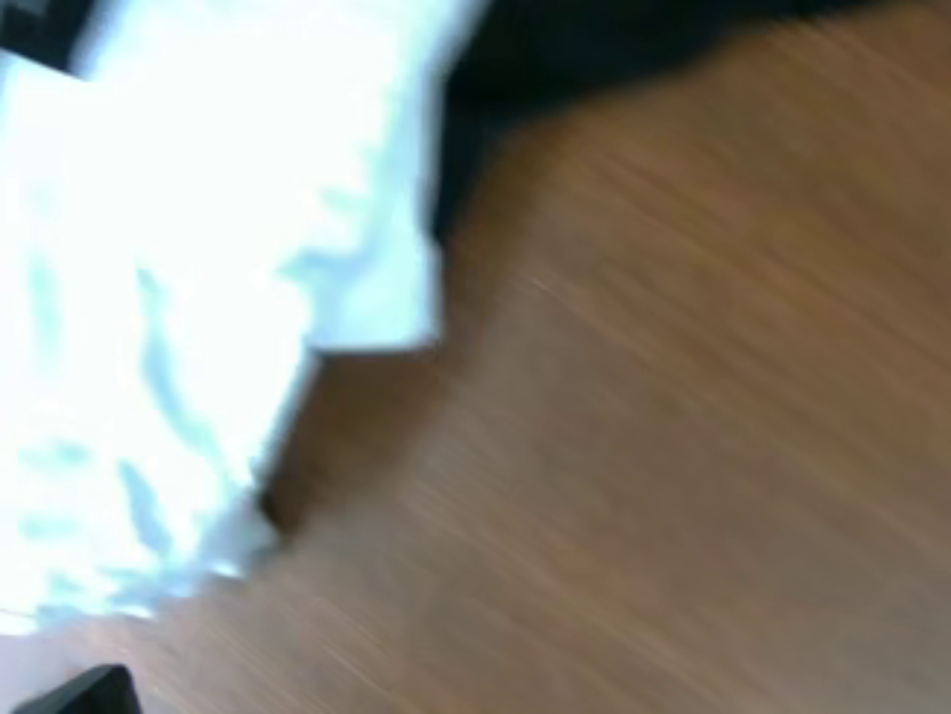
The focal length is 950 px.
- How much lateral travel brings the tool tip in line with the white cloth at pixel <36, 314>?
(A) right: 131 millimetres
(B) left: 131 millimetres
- B
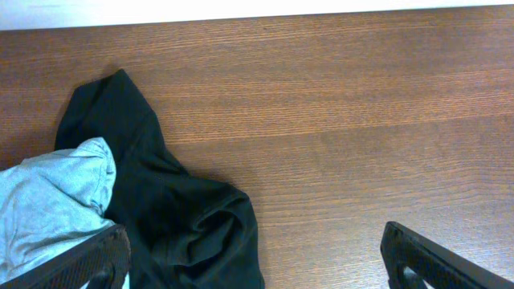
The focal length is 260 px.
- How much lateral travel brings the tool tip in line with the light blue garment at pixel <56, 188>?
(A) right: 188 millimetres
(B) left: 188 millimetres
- B
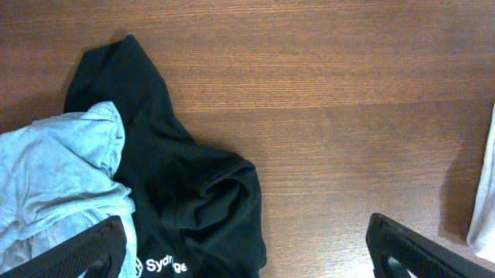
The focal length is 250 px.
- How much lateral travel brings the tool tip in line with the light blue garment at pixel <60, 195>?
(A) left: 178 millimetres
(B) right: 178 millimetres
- A
